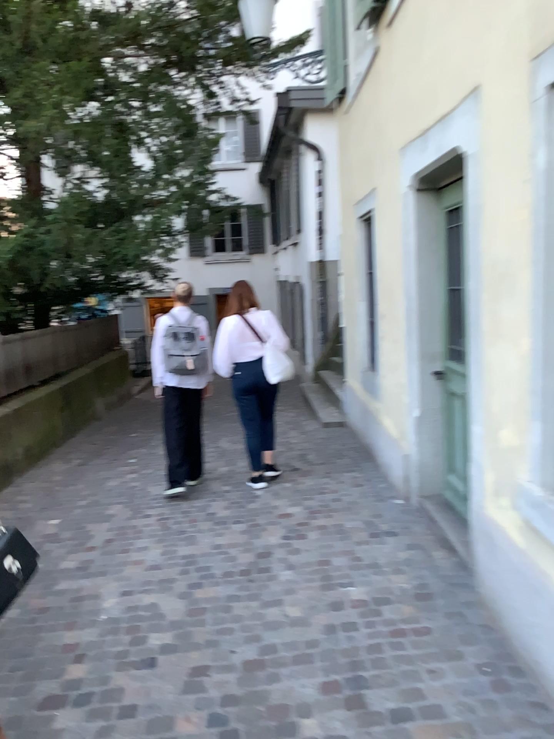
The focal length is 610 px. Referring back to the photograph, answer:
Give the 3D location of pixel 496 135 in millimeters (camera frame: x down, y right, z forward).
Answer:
(-885, 865, 2400)

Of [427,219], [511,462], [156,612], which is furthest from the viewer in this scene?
[427,219]

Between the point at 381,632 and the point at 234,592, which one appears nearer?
the point at 381,632

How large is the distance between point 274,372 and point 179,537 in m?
1.47

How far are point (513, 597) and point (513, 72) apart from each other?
2009 mm

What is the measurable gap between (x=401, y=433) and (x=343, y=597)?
1716mm

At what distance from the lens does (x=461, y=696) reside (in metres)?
2.18

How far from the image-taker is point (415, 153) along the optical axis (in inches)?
140

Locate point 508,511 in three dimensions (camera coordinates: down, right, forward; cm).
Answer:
(62, 97, 255)

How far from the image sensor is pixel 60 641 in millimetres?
2838

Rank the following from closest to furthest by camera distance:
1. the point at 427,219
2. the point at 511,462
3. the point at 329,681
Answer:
the point at 329,681 < the point at 511,462 < the point at 427,219

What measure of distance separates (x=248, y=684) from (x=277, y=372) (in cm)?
271

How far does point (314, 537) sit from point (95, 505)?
6.38 feet

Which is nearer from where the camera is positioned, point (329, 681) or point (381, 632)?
point (329, 681)

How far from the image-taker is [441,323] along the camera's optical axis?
12.6 ft

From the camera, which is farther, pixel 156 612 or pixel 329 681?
pixel 156 612

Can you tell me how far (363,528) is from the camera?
3.88 meters

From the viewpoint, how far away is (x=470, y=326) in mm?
3461

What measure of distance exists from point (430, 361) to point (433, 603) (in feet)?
5.16

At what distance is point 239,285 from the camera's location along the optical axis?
16.1 feet

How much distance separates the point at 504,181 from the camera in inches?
92.3

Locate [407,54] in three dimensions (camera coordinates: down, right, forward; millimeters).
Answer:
(-1864, 797, 3723)

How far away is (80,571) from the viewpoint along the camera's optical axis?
3.61 m
